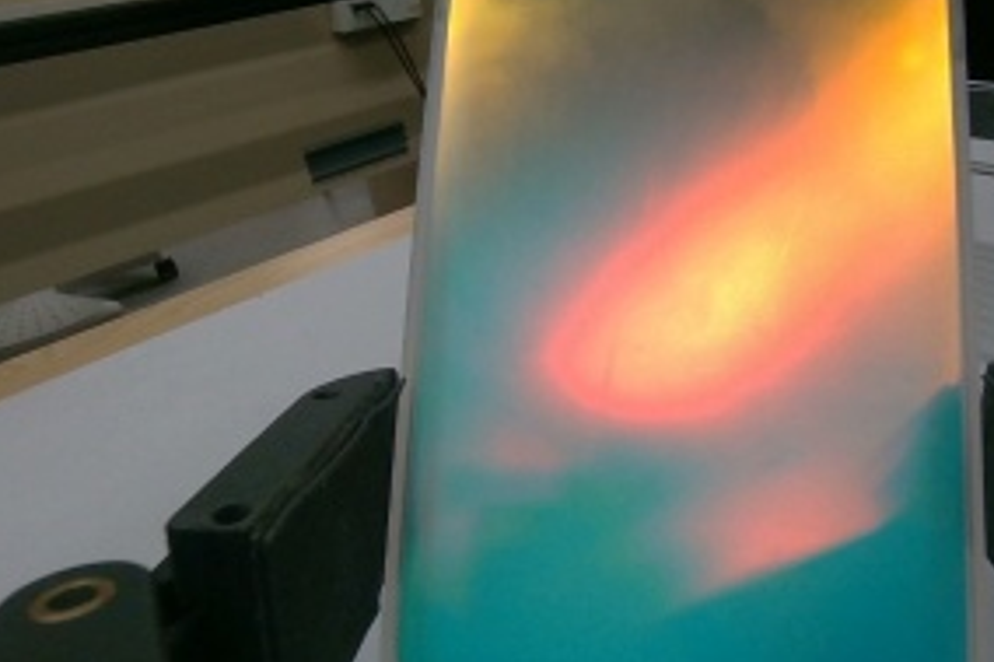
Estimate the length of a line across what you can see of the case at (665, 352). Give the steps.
Real size ≈ 6.6 cm
Endpoints: (407, 352), (960, 352)
Size in the image = 960 − 407 = 553 px
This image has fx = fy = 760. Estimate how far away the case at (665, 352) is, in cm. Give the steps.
Depth = focal length × real size / size in the image = 760 × 6.6 / 553 = 9.1 cm
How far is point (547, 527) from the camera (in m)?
0.09
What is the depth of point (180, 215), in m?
1.30
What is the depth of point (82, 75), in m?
1.12
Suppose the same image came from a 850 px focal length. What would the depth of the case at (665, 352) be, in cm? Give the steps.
Depth = focal length × real size / size in the image = 850 × 6.6 / 553 = 10.1 cm
